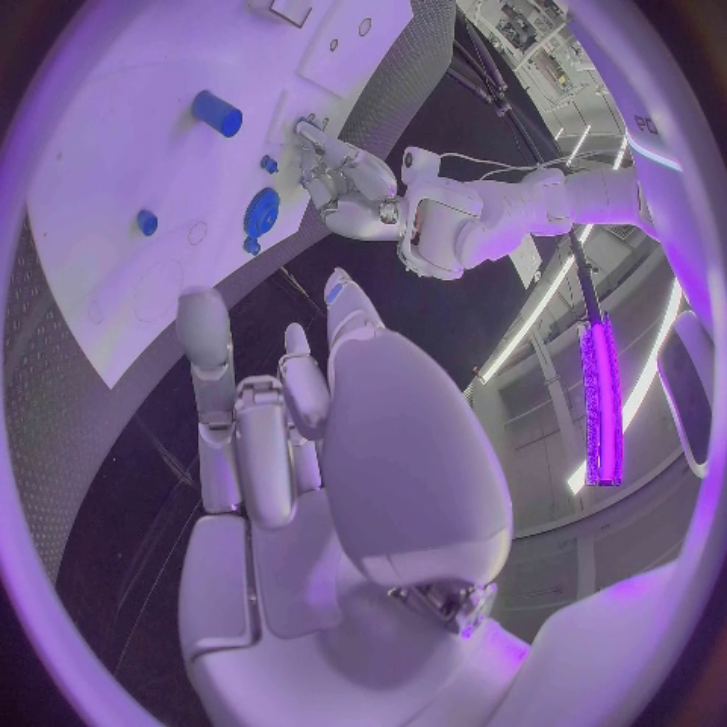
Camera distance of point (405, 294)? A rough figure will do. around 1.02 m
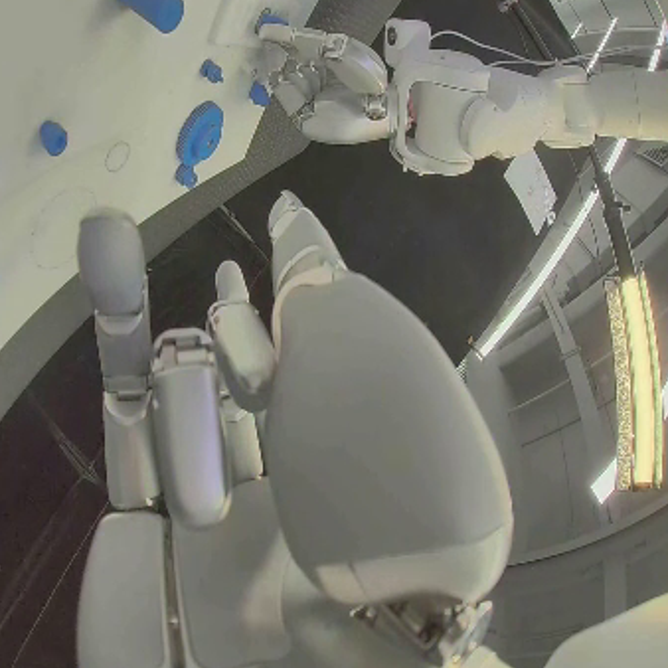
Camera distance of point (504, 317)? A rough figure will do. around 2.07 m
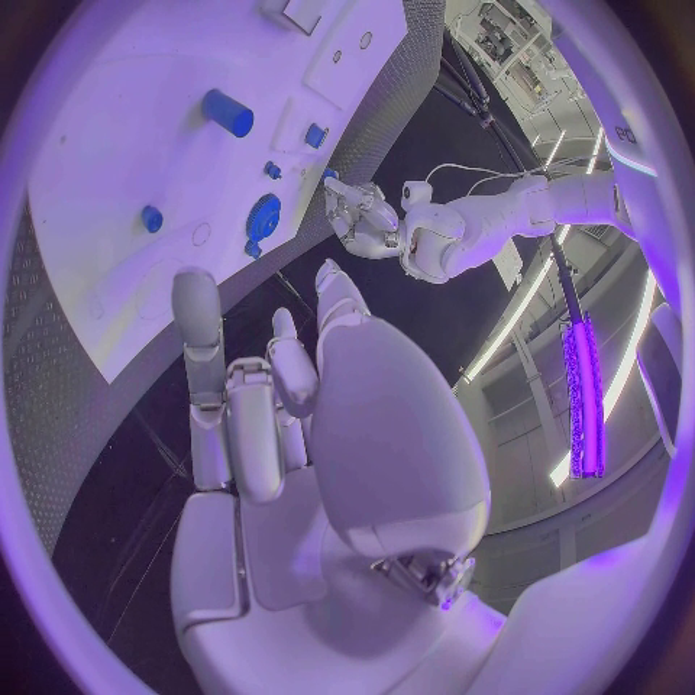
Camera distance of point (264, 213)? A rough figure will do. around 0.22 m
